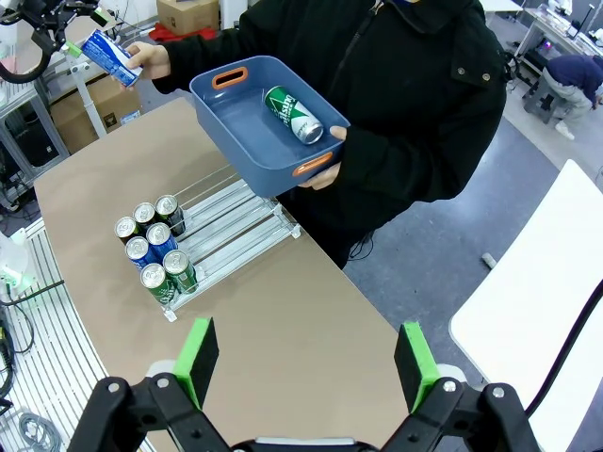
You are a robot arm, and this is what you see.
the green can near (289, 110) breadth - 49 mm
